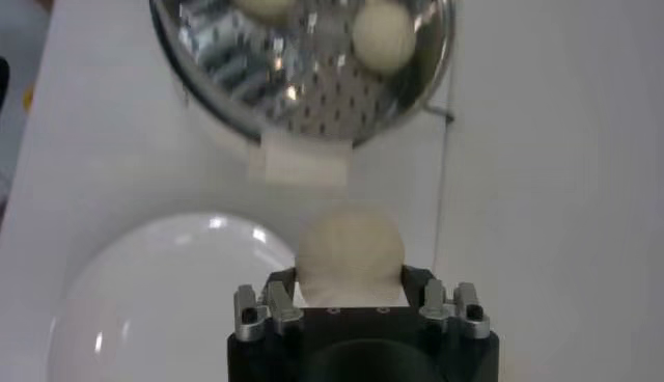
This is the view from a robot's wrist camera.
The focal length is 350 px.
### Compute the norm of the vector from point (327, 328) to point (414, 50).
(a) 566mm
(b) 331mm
(b)

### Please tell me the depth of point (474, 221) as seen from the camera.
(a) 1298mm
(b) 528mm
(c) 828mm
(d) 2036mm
(b)

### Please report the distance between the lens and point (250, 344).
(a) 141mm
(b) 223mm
(a)

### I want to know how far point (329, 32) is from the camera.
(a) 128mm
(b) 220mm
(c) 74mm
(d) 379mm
(d)

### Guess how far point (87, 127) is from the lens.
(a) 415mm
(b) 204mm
(a)

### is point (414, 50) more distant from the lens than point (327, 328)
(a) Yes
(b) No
(a)

